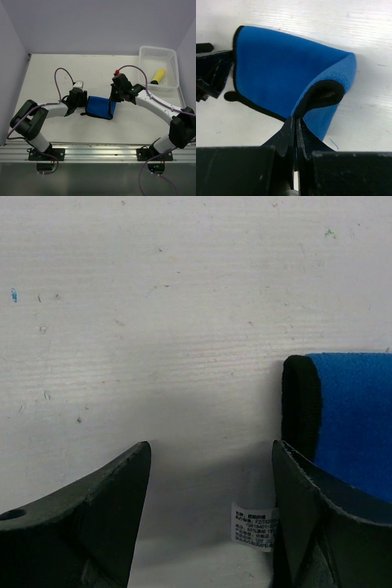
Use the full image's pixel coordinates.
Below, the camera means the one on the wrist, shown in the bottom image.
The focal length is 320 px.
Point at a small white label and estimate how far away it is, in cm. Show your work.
Pixel: (253, 525)
Endpoints: (230, 526), (276, 527)
Size in pixels = sqrt((276 - 230)^2 + (527 - 526)^2) = 46 px
Real size ≈ 2.3 cm
Depth = focal length * real size / size in pixels = 320 * 2.3 / 46 = 16.0 cm
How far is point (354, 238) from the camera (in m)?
0.171
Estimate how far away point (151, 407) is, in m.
0.152
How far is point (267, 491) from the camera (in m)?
0.161
